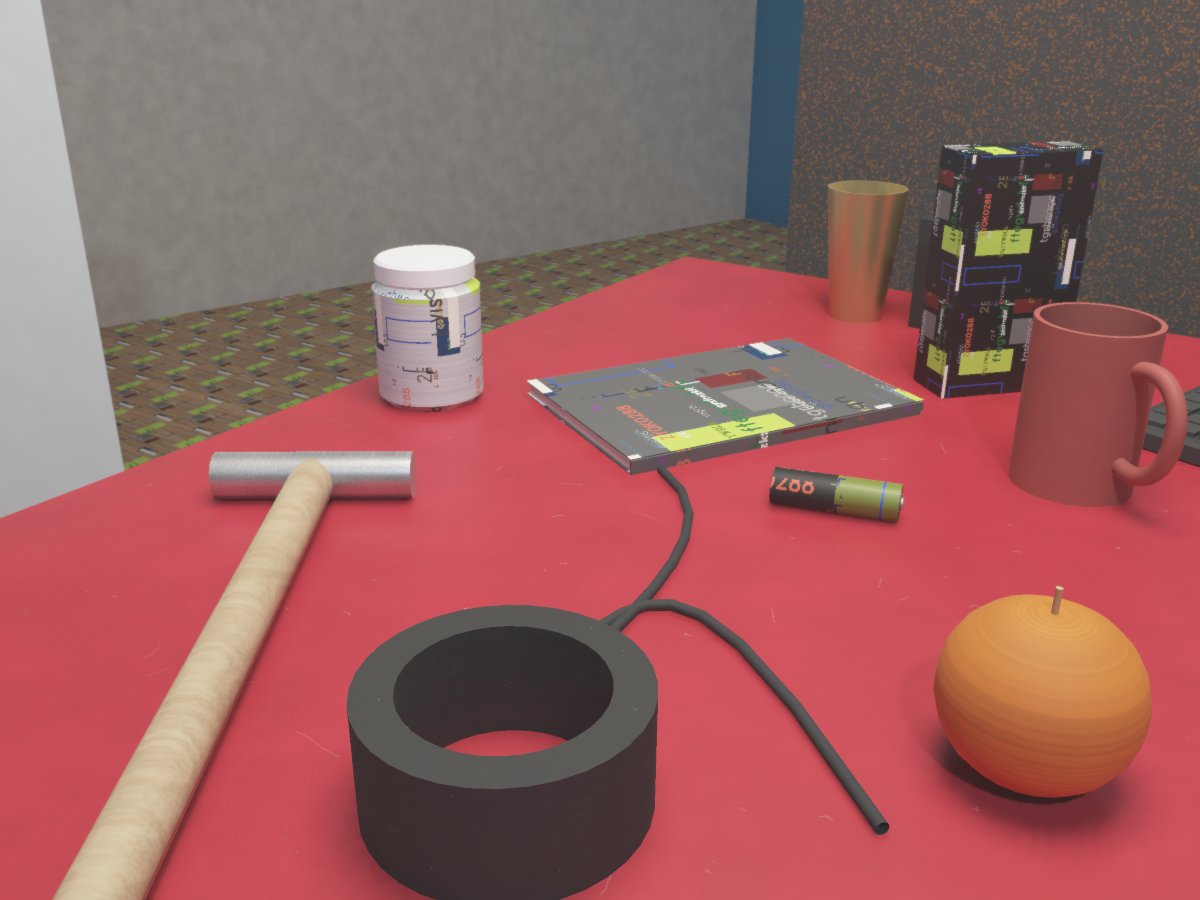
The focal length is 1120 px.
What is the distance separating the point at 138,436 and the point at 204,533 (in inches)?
95.75

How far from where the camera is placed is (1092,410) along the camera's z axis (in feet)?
1.992

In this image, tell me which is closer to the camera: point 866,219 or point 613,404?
point 613,404

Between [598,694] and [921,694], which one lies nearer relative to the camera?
[598,694]

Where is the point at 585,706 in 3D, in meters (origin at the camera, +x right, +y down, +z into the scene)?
(-0.005, 0.097, 0.423)

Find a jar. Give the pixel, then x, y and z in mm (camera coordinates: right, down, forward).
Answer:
(427, 327), at (-112, -80, 728)

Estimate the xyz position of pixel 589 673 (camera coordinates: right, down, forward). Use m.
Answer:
(-0.004, 0.083, 0.415)

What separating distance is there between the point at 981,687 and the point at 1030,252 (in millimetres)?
456

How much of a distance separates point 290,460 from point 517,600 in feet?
0.563

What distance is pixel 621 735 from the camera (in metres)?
0.363

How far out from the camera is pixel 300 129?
12.718 feet

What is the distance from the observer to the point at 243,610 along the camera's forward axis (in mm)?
477

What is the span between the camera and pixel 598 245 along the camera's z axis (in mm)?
4797

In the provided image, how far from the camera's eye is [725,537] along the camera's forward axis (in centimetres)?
59.3

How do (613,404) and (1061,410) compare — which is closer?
(1061,410)

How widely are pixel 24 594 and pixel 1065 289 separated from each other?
0.667m

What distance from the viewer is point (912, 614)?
0.523 m

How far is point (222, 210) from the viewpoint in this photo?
379.8cm
